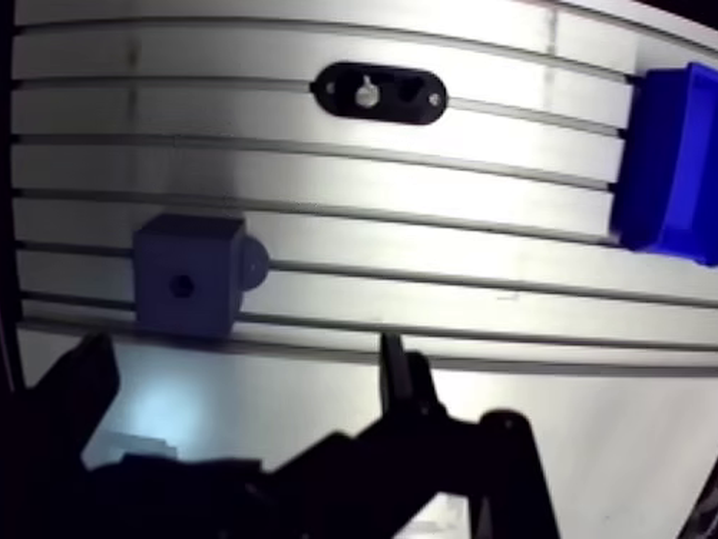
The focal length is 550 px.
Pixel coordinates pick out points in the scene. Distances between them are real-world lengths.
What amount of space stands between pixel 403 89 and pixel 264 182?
0.135 m

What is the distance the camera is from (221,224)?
427mm

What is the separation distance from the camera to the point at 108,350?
159 millimetres

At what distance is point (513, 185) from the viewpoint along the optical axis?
0.451 m

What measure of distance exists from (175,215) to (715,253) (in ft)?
1.584

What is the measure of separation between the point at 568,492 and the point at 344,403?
0.278 meters

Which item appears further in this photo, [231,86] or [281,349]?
[281,349]

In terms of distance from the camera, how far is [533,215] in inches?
18.09

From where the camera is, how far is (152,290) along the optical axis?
39.0cm

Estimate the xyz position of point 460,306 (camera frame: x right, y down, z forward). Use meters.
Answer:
(0.090, 0.032, 0.481)

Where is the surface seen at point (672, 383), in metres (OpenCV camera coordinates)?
(0.335, 0.119, 0.507)

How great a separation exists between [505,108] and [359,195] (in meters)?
0.144

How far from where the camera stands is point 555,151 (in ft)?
1.453

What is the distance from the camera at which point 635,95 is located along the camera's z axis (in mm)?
430

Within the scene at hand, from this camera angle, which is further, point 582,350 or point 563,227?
point 582,350

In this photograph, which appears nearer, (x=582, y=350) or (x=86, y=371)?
(x=86, y=371)

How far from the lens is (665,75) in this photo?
0.390 m

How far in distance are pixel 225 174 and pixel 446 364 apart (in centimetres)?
25.6

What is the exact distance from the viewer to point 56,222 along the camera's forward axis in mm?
440

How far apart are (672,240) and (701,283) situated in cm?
8.8

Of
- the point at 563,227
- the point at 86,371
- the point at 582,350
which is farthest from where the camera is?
the point at 582,350

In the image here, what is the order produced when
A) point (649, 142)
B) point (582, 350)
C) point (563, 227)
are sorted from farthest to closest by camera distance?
point (582, 350)
point (563, 227)
point (649, 142)

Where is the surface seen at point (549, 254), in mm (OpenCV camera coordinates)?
(170, -14, 470)
